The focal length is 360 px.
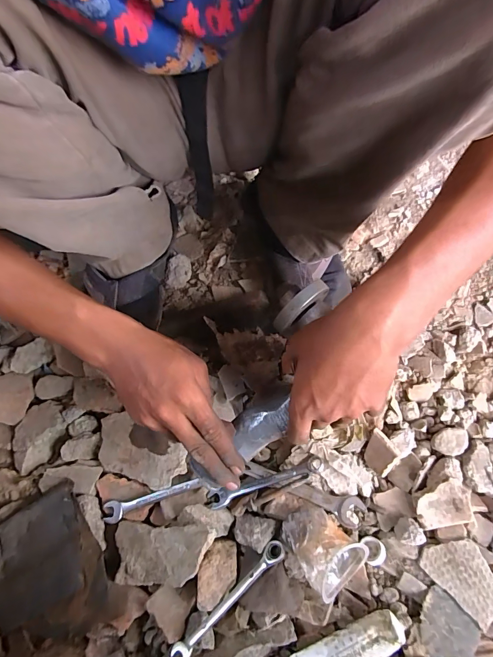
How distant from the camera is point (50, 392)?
48.9 centimetres

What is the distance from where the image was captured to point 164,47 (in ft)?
0.810

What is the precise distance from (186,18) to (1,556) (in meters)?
0.531

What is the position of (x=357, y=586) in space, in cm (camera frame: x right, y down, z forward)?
(12.6, 29.3, 37.7)

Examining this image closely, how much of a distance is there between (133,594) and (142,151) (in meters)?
0.462

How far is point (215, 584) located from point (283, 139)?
0.453m

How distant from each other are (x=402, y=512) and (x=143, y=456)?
1.051ft

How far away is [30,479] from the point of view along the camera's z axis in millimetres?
446

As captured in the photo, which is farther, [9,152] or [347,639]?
[347,639]

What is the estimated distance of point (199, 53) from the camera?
281mm

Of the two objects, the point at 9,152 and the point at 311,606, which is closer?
the point at 9,152

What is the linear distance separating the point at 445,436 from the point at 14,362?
55.9 cm

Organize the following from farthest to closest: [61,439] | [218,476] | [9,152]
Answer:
[61,439]
[218,476]
[9,152]

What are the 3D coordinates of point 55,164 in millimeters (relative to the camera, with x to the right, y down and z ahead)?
(-120, -102, 248)

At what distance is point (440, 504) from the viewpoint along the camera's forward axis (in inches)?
15.33

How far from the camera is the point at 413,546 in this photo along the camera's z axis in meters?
0.382

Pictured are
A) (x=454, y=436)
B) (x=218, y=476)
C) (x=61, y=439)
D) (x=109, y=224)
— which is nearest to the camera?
(x=218, y=476)

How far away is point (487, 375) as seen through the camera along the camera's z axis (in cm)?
46.4

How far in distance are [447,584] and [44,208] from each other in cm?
52.0

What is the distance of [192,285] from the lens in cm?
54.6

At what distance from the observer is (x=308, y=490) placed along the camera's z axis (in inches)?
15.94

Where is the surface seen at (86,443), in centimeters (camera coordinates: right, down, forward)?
(-20.0, 14.8, 45.7)

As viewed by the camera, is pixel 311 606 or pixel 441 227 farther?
pixel 311 606
